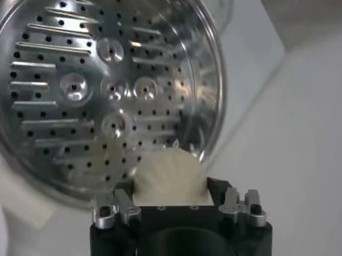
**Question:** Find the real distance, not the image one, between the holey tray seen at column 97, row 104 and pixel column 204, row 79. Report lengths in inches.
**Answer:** 6.3 in.

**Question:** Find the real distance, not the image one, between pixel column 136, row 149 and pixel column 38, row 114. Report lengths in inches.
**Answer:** 5.4 in.

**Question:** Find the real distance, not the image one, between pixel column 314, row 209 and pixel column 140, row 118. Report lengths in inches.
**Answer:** 17.0 in.

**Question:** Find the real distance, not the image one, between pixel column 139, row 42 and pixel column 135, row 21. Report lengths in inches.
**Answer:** 1.2 in.

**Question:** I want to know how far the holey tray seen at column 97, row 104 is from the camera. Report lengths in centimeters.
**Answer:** 30.9 cm.

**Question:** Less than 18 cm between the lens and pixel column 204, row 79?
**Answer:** No.

